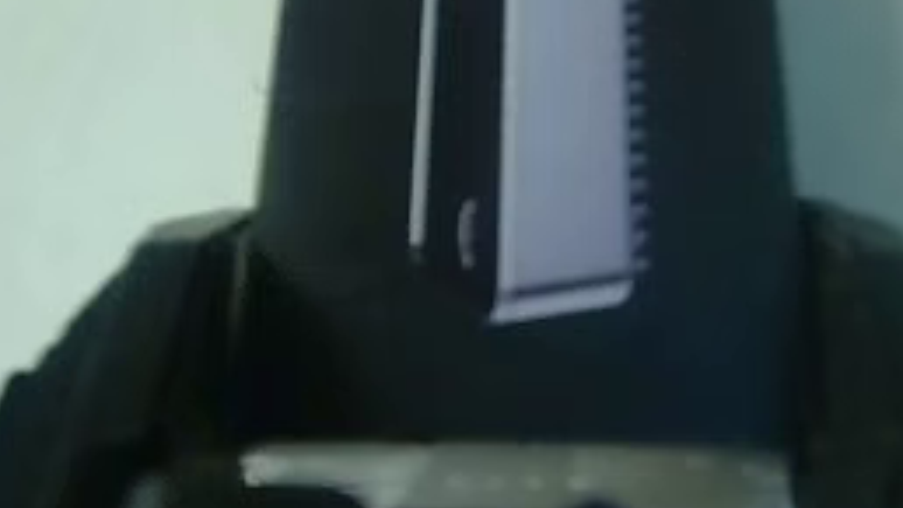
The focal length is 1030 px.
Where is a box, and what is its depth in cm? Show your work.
Pixel: (530, 222)
Opposite edges: (281, 21), (771, 26)
Size in pixels = sqrt((771 - 281)^2 + (26 - 21)^2) = 490 px
True size: about 5.3 cm
Distance from the camera = focal length * true size / size in pixels = 1030 * 5.3 / 490 = 11.1 cm
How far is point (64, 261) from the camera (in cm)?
20.6
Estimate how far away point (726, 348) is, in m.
0.097
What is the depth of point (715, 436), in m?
0.094
